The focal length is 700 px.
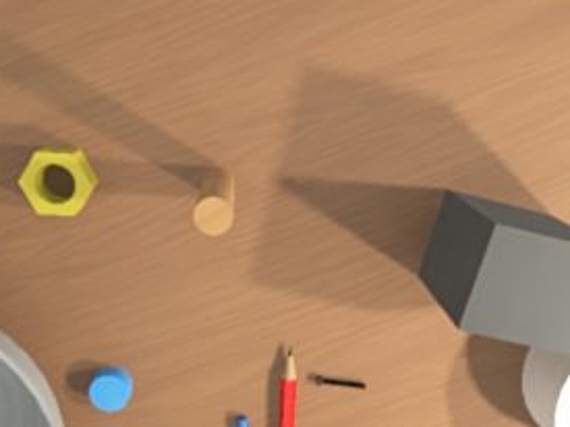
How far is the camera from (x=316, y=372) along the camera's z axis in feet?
1.336

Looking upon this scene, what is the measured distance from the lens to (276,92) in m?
0.369

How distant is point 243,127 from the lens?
14.66 inches

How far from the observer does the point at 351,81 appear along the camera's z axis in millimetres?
370

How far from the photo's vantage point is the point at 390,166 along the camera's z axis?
38.2 cm

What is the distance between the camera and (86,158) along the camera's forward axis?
0.371 meters

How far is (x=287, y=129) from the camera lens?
37.4 centimetres

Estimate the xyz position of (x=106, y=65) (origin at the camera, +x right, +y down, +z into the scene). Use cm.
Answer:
(-9.1, -7.5, 36.1)

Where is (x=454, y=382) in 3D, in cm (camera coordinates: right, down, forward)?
(10.3, 10.2, 41.4)

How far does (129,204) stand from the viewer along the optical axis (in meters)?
0.378
